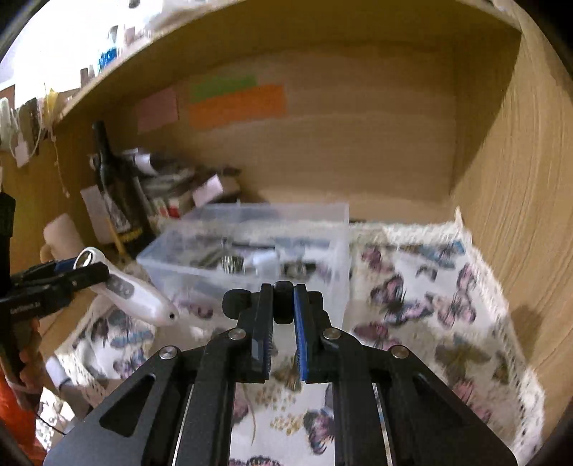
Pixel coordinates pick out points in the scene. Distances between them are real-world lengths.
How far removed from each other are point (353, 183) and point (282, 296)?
339 millimetres

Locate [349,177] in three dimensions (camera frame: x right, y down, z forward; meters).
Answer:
(0.128, -0.114, 0.389)

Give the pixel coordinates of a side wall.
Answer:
[519, 215]

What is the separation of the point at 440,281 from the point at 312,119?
1.087ft

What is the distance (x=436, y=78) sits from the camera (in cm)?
23.1

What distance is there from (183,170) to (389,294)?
0.43 m

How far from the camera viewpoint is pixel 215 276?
0.21 metres

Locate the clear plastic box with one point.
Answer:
(250, 247)

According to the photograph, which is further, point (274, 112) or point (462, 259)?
point (274, 112)

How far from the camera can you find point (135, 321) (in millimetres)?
248

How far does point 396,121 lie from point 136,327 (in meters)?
0.52

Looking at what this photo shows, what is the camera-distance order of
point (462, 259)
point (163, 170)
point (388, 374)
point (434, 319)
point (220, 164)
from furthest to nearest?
point (220, 164)
point (163, 170)
point (462, 259)
point (434, 319)
point (388, 374)

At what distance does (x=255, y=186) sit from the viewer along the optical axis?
1.475 ft

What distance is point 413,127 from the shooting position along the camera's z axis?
300 mm

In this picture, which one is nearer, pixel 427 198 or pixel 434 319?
pixel 434 319

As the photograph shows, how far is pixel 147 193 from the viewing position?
374 mm

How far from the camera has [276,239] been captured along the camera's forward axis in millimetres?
379

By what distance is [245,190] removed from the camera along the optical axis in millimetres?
460

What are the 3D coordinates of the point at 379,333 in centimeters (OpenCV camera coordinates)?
(10.5, 10.2, 20.4)
